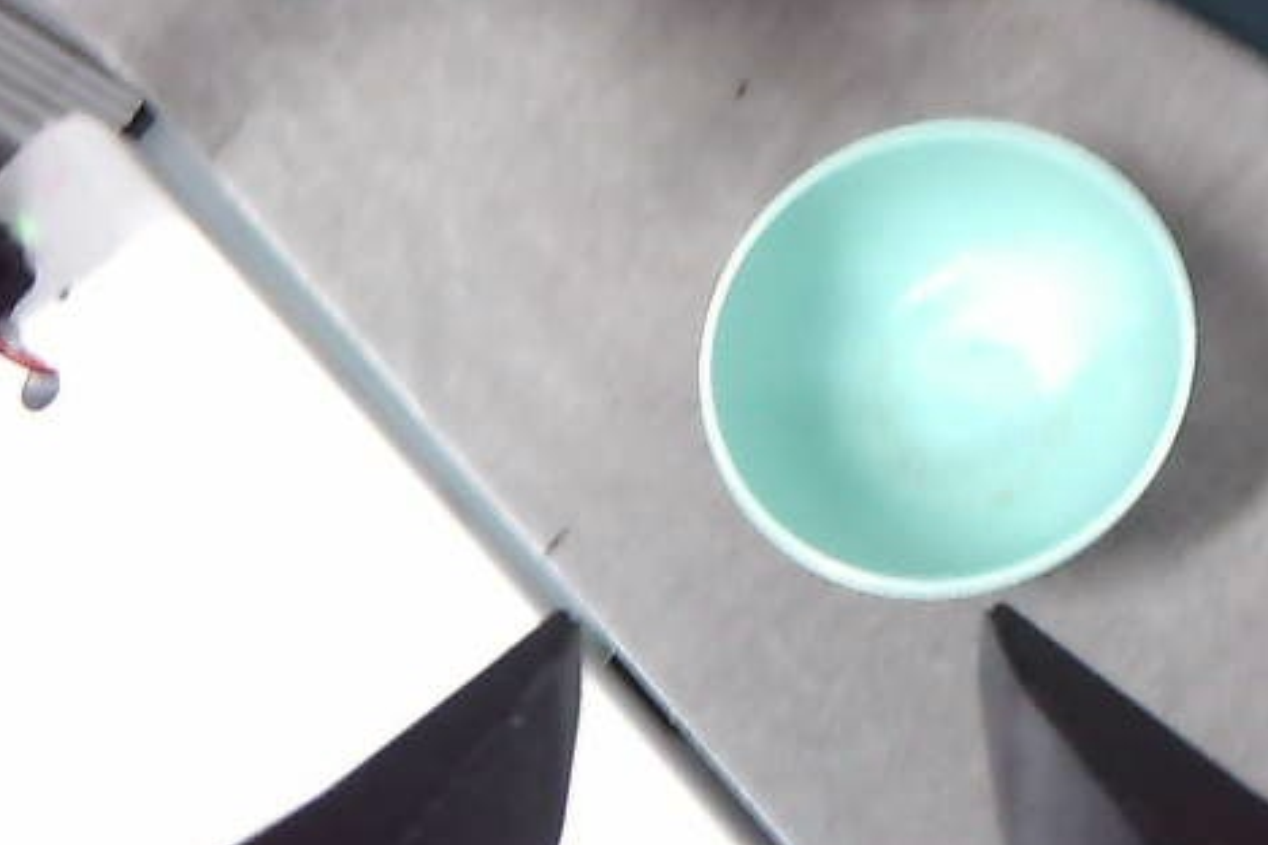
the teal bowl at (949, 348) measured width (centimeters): 11.9
